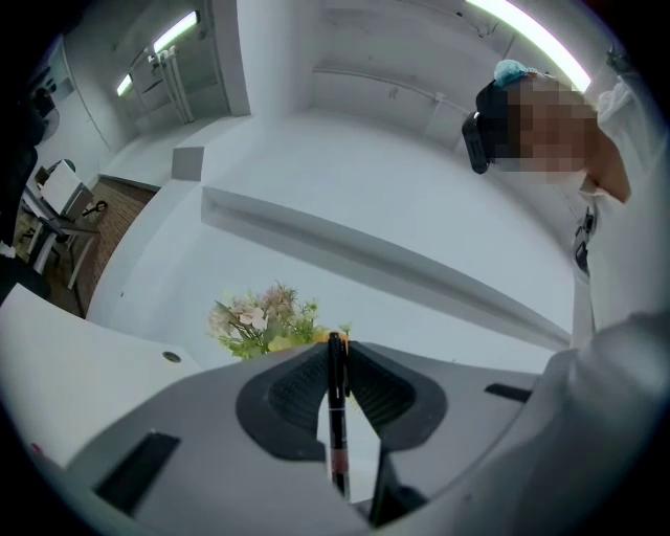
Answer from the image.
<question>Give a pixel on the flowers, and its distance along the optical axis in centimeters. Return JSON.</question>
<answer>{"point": [263, 324], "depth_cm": 21.4}</answer>
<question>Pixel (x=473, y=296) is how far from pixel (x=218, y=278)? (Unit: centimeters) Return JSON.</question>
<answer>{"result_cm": 127.4}</answer>
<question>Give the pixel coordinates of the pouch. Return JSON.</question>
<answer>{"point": null}</answer>
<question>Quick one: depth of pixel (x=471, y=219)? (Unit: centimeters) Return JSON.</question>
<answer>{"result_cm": 71.2}</answer>
